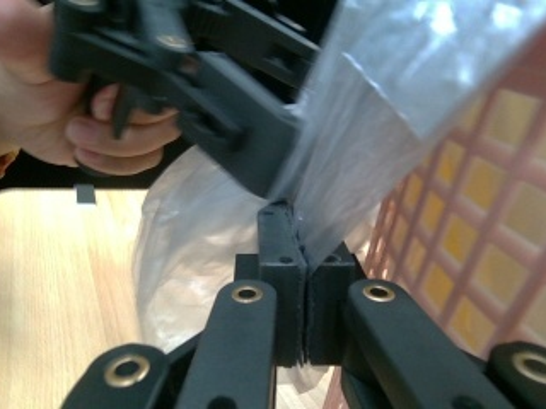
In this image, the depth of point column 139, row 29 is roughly 0.140m.
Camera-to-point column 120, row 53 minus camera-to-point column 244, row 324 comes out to 0.073m.
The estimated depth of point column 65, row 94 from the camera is 0.159m.
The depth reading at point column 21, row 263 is 0.317m.
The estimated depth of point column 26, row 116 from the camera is 0.166m.
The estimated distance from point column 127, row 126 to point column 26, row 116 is 0.046m.
